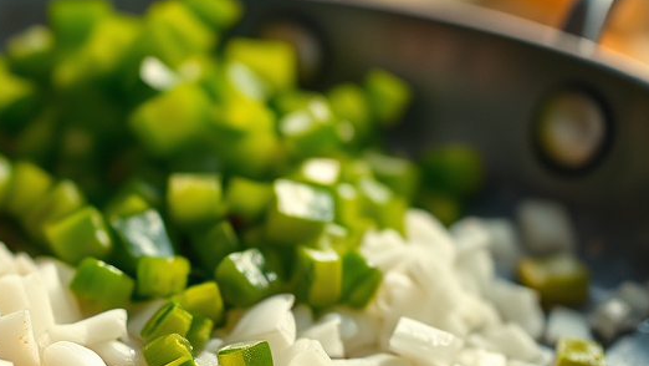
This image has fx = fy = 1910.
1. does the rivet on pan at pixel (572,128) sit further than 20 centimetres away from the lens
yep
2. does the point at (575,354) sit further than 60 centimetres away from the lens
nope
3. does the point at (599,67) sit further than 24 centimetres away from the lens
yep
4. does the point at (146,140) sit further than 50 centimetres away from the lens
nope
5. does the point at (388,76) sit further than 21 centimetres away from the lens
yep
